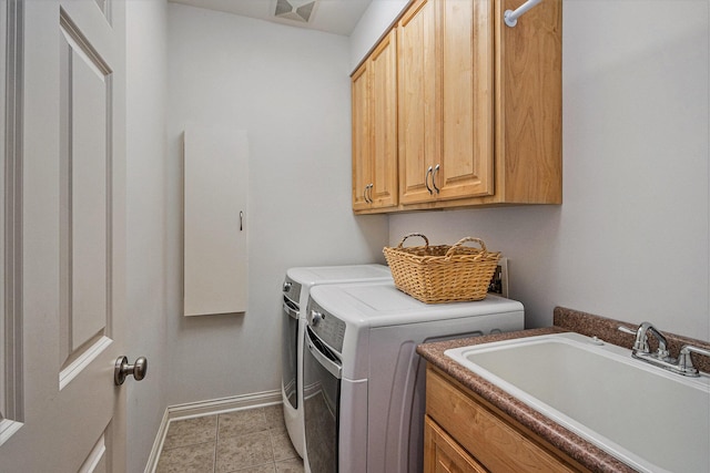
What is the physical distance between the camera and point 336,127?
2645 mm

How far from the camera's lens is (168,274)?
2238 millimetres

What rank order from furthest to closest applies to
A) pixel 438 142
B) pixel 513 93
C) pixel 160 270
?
pixel 160 270, pixel 438 142, pixel 513 93

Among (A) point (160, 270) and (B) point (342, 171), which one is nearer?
(A) point (160, 270)

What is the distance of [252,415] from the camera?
2.33 m

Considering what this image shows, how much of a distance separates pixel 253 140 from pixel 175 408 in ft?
6.14

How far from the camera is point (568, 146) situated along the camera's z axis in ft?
4.23

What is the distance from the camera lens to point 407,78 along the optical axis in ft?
5.91

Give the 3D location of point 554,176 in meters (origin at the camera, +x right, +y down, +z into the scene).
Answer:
(0.75, -0.23, 1.30)

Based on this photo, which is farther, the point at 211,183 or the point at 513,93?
the point at 211,183

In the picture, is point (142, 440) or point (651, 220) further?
point (142, 440)

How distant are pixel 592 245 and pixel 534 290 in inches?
12.6

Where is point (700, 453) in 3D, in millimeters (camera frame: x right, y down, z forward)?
(788, 496, 789)

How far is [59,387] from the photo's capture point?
545 millimetres

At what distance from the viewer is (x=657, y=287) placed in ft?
3.38

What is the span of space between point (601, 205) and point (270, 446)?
2039 millimetres

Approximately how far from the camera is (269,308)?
2482mm

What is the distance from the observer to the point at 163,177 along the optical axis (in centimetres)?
212

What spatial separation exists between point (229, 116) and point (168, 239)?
926 millimetres

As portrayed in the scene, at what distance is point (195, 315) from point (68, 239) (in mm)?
1847

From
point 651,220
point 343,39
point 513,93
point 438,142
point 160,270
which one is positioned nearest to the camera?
point 651,220

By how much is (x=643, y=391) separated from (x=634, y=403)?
0.16 feet

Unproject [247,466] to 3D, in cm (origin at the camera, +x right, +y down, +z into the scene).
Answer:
(-56, 121, 182)
